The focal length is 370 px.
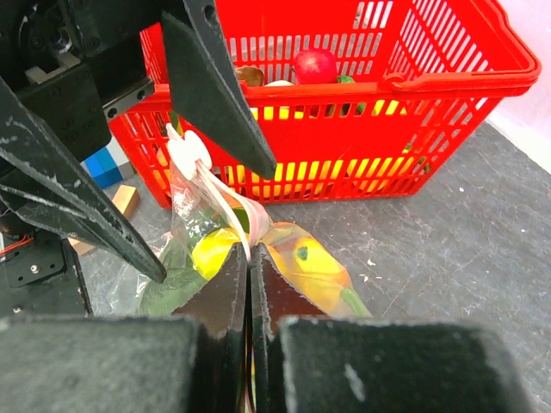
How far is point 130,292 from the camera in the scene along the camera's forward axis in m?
0.464

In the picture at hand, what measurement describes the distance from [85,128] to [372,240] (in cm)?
42.8

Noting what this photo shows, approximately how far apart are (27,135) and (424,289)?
0.479 meters

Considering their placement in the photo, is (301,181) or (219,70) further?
(301,181)

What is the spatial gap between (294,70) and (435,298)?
430 millimetres

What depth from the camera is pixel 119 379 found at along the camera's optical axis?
0.030 metres

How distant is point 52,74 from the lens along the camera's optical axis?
14.7 cm

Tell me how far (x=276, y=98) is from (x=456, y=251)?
1.137 feet

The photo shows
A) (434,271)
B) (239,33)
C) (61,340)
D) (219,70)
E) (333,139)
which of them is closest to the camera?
(61,340)

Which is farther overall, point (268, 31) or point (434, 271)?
point (268, 31)

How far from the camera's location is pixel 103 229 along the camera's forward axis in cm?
14.2

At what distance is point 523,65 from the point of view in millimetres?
374

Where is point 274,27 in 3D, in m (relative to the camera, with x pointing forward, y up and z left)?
(0.592, 0.284, 0.003)

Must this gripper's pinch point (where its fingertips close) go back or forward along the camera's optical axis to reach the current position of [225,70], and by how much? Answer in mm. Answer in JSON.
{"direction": "forward", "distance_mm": 20}

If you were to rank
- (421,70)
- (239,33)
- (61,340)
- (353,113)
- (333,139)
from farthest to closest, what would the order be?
(239,33) > (421,70) > (333,139) > (353,113) > (61,340)

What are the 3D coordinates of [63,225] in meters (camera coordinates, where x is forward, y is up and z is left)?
(0.163, -0.009, 0.096)

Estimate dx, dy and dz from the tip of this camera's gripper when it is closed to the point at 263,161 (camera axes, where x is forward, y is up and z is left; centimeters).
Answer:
(3.6, 4.0, -0.4)

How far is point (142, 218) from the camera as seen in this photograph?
20.74 inches

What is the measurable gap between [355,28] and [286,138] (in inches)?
12.42

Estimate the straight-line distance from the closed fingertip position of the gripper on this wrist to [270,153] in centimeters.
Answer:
5.6

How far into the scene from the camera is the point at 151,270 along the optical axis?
14.8cm

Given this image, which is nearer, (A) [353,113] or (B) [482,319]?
(A) [353,113]

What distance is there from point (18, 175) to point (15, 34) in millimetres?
55

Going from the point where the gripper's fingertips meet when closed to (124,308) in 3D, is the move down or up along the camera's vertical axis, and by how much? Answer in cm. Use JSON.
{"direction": "down", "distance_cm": 11.0}

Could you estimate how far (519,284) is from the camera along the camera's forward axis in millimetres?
501

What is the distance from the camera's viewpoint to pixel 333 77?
597mm

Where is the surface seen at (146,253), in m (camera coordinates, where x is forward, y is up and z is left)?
(0.145, -0.019, 0.051)
